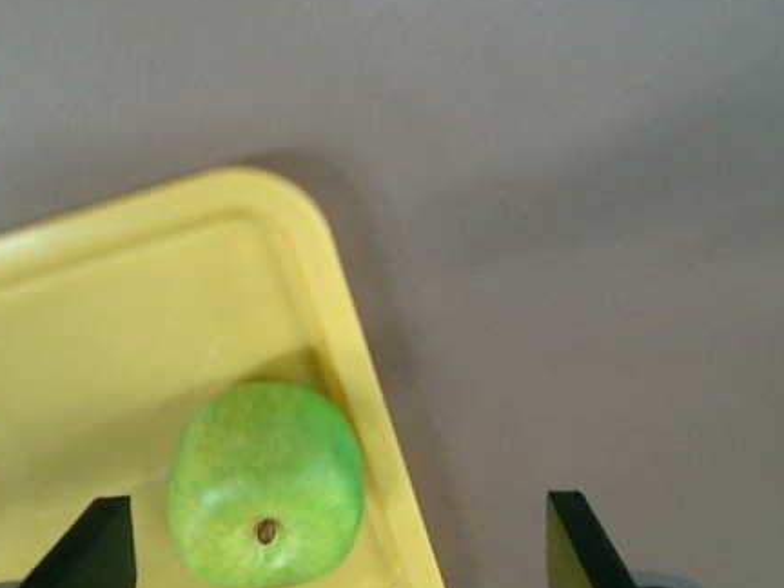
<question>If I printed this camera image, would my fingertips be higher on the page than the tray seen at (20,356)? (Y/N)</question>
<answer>N.</answer>
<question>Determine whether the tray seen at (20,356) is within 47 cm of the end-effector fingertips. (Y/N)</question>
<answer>Y.</answer>
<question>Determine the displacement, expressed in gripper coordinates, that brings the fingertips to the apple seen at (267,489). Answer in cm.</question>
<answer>Left 3.2 cm; down 3.7 cm; forward 8.7 cm.</answer>
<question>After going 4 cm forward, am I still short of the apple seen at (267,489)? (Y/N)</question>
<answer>Y.</answer>
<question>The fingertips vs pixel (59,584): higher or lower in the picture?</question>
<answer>Higher.</answer>
